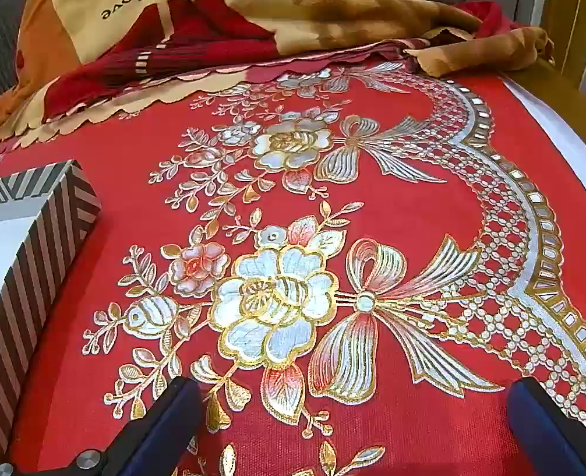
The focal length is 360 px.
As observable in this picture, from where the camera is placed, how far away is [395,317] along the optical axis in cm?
12.5

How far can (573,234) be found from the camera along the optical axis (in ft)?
0.453

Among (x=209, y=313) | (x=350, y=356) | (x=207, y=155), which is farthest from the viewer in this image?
(x=207, y=155)

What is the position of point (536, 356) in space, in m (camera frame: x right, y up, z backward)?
(0.088, -0.042, -0.104)

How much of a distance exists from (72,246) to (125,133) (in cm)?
13.0

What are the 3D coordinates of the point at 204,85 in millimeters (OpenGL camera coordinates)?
(-81, 134, -290)

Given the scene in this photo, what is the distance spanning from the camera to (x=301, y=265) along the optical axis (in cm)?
14.7

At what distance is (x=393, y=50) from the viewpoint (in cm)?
28.6

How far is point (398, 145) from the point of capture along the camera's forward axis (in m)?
0.197

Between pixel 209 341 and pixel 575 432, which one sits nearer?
pixel 575 432

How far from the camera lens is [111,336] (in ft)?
0.449

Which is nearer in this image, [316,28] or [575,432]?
[575,432]

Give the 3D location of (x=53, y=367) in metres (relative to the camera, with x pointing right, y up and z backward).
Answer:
(-0.112, -0.053, -0.130)

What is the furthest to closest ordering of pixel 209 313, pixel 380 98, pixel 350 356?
pixel 380 98, pixel 209 313, pixel 350 356

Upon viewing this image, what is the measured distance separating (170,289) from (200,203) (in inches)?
2.09

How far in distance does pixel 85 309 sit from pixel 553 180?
0.256 meters

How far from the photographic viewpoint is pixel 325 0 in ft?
0.936

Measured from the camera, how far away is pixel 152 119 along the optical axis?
0.878 feet

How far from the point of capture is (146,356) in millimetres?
128

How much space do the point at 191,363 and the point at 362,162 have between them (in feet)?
0.430

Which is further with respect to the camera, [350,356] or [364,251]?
[364,251]

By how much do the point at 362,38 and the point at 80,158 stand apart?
26.2cm

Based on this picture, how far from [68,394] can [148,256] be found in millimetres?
75
